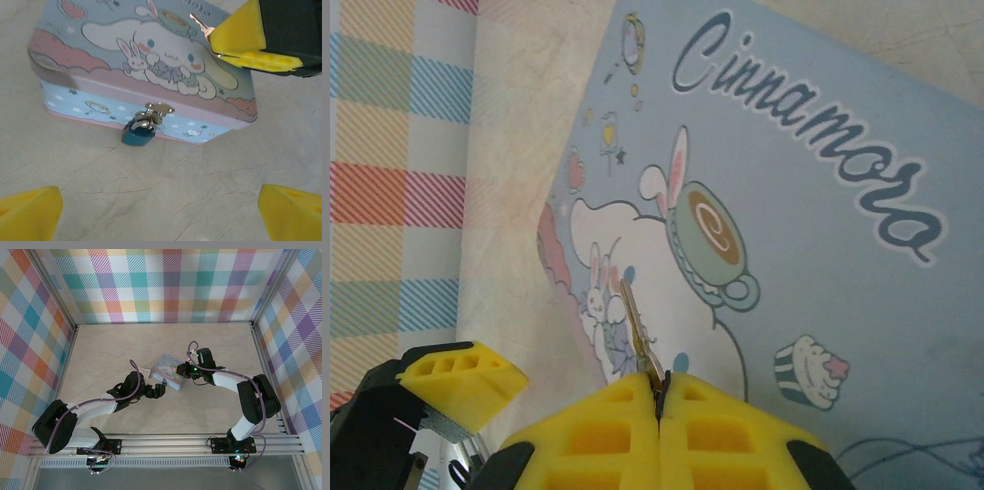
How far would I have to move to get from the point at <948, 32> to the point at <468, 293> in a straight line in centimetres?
60.6
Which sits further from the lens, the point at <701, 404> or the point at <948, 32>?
point at <948, 32>
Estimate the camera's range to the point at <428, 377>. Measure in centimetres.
20.9
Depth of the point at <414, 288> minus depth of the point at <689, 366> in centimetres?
54.7
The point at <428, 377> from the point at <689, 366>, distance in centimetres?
16.6
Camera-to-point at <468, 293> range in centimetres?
59.0
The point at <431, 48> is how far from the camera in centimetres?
62.2
